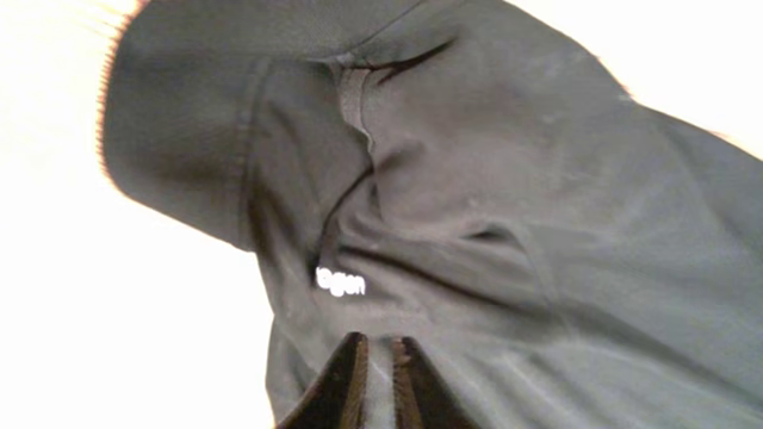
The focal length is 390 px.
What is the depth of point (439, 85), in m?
0.193
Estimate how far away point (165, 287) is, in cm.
23.3
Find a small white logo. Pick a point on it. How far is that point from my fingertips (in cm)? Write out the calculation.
Where the fingertips would meet: at (379, 352), depth ≈ 9.5 cm
Small white logo: at (342, 284), depth ≈ 22.5 cm
Forward = object depth − fingertip depth = 22.5 − 9.5 = 13.0 cm
Right of the fingertips ≈ -2.3 cm
Down from the fingertips ≈ 0.6 cm
Straight-line distance = √(forward² + right² + down²) = √(13.0² + (-2.3)² + 0.6²) = 13.2 cm
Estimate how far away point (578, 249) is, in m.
0.235
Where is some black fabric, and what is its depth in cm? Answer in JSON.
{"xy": [401, 142], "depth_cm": 20.2}
